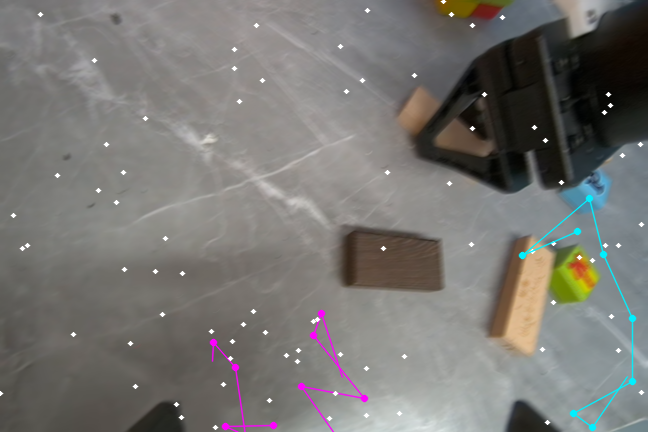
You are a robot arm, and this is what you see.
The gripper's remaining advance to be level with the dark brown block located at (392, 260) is 0.11 m.
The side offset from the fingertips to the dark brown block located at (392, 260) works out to 0.03 m to the right.
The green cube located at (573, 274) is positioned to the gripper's right.
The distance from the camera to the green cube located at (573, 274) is 0.24 m.
